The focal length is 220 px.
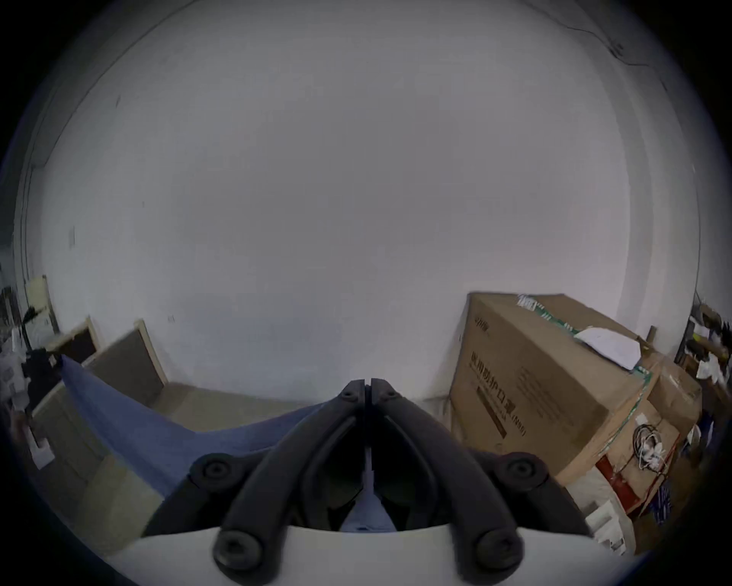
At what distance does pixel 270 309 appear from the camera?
2.359ft

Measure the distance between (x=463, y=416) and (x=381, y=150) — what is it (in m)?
0.966

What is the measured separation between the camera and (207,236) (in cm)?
62.3

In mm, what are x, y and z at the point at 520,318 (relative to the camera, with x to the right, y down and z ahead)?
(434, 70, 506)

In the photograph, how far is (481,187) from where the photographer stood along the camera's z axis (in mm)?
604

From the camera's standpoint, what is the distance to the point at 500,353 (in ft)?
1.700

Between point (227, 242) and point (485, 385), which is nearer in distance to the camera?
point (485, 385)

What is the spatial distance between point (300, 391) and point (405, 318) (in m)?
0.543

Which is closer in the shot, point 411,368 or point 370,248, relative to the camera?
point 370,248

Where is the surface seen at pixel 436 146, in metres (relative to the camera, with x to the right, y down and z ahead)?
(0.224, -0.468, 0.564)

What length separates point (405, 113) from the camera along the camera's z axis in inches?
20.79

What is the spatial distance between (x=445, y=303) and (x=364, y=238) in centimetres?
36.1

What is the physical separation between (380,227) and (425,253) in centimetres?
16.6

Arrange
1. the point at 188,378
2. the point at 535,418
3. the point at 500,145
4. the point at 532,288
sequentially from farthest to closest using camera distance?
the point at 188,378, the point at 532,288, the point at 500,145, the point at 535,418

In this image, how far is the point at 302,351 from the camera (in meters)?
0.778

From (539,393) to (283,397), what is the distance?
932 mm

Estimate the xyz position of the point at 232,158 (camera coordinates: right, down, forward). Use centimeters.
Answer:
(-44.8, -45.5, 54.5)

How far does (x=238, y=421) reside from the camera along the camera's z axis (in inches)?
26.50

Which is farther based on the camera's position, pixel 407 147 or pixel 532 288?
pixel 532 288

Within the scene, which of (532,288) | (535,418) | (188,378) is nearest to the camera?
(535,418)

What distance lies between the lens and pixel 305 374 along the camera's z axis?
810mm

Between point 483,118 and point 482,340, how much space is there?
2.538 feet

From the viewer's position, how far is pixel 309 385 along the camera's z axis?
830mm
